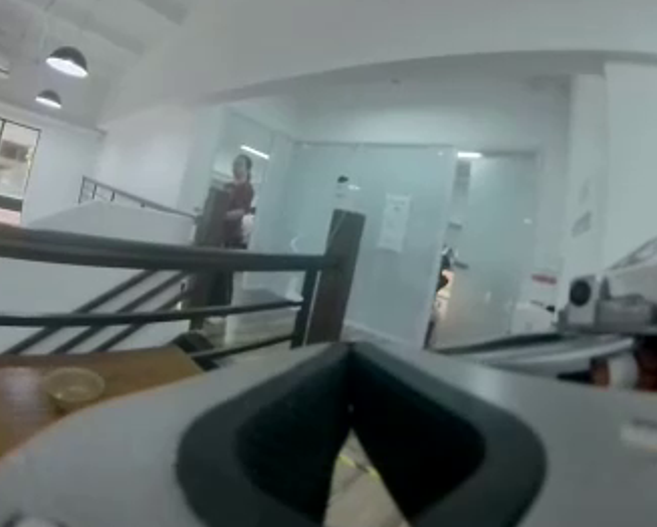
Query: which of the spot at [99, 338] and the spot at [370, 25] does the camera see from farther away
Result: the spot at [99, 338]
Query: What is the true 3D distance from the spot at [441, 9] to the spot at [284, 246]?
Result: 3.83 m
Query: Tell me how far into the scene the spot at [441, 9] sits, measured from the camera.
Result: 1.25 m
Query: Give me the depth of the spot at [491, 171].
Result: 3.20 m
